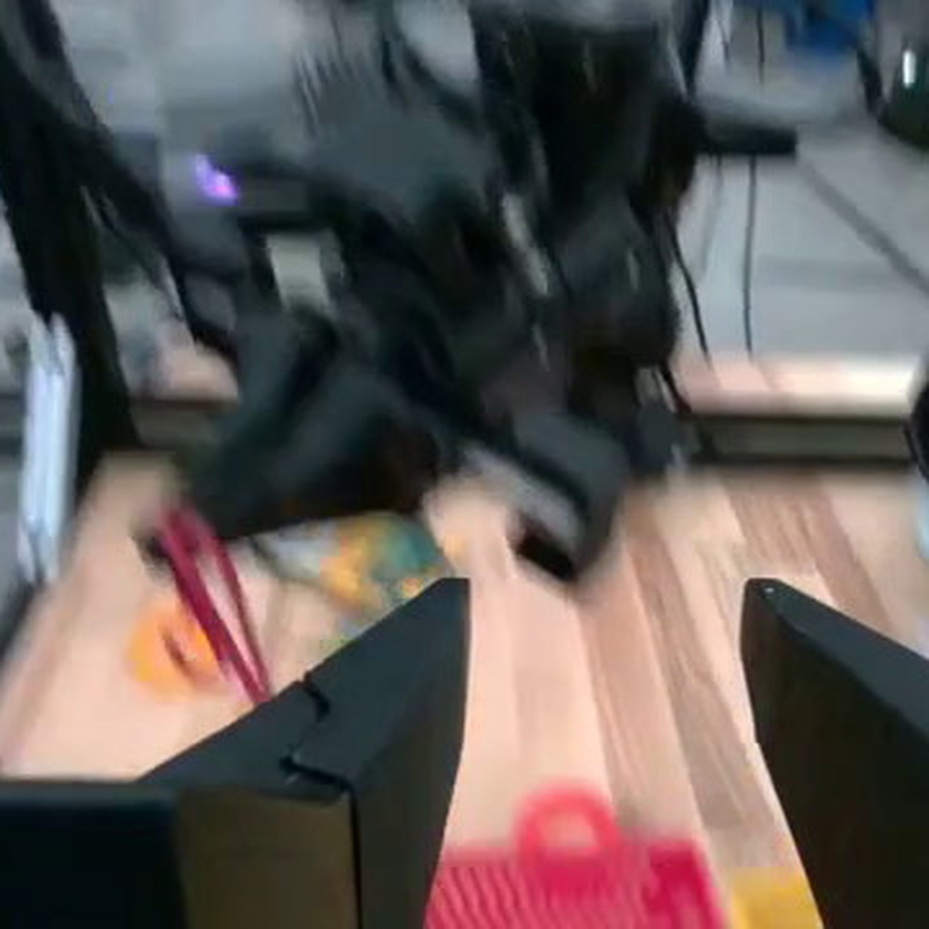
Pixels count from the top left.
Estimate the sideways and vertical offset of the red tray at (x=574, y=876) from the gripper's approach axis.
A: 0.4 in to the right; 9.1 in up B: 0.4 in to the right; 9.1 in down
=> B
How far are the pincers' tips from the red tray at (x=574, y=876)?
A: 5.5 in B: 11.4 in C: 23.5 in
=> B
